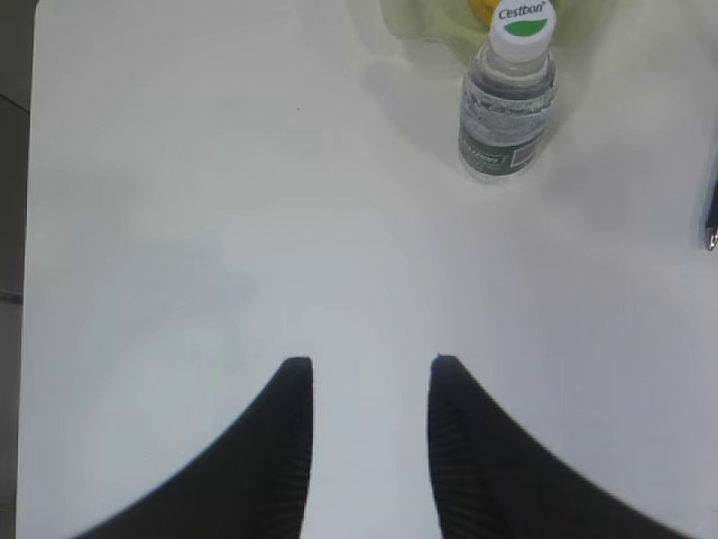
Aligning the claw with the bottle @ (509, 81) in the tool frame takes 0.082 m to the right and 0.050 m up.
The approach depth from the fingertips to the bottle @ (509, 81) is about 0.226 m.
